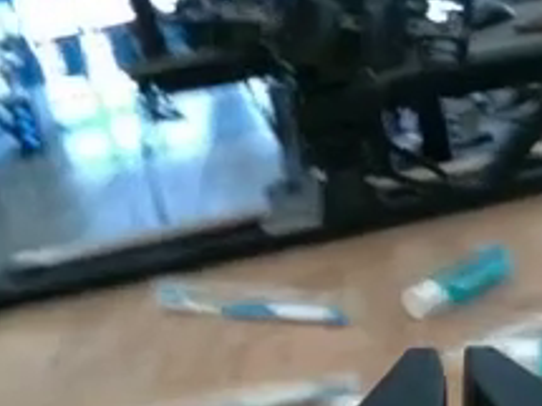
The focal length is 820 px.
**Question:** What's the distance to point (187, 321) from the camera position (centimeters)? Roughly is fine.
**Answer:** 65 cm from the camera.

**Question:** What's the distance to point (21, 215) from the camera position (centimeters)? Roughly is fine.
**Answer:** 429 cm from the camera.

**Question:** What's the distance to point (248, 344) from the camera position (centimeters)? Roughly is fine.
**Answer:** 58 cm from the camera.

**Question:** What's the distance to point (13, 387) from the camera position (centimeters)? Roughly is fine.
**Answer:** 62 cm from the camera.

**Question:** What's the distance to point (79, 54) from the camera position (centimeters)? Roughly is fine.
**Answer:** 509 cm from the camera.

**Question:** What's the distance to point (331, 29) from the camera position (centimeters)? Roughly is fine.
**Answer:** 55 cm from the camera.

